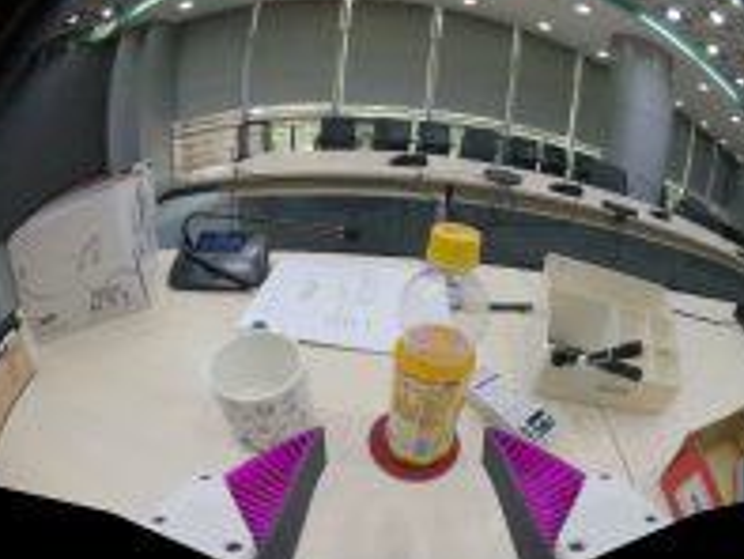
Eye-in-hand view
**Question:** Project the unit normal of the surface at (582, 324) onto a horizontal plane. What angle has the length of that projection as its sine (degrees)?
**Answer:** 89

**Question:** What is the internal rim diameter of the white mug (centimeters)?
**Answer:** 8.8

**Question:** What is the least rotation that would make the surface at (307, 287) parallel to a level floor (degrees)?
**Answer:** 4

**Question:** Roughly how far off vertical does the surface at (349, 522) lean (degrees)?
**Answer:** 90

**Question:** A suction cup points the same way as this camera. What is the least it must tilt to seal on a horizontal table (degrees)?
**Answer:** 62

